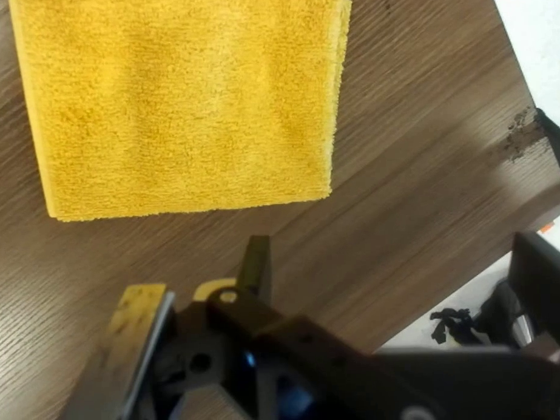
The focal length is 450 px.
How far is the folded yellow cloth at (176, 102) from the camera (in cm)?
26.7
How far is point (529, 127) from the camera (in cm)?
35.5
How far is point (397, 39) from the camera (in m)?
0.300
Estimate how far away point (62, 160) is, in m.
0.271
